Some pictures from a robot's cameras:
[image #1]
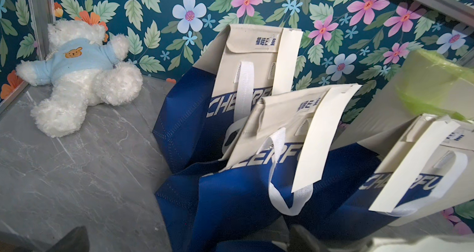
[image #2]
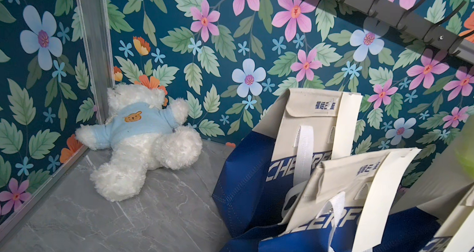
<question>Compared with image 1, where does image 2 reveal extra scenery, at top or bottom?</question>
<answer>top</answer>
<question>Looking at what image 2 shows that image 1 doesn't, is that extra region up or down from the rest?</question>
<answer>up</answer>
